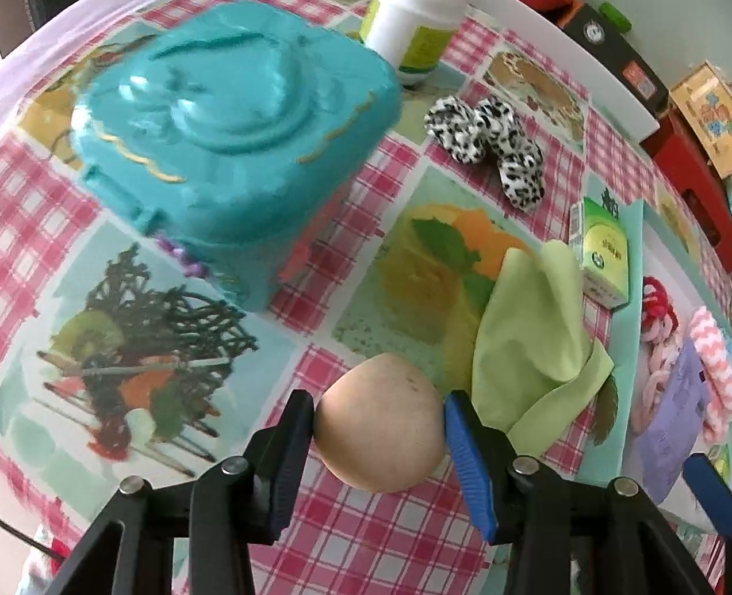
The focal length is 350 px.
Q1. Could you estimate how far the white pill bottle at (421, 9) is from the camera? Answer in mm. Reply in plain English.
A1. Maybe 152 millimeters.

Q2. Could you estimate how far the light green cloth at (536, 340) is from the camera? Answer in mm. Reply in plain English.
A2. Maybe 164 millimeters.

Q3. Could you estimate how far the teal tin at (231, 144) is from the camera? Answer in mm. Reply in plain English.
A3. Maybe 66 millimeters.

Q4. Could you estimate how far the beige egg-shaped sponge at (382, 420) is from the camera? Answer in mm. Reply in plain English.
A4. Maybe 107 millimeters.

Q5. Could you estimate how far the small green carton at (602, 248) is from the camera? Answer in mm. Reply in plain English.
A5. Maybe 186 millimeters.

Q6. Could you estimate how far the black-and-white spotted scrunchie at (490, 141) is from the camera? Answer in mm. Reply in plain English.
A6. Maybe 172 millimeters.

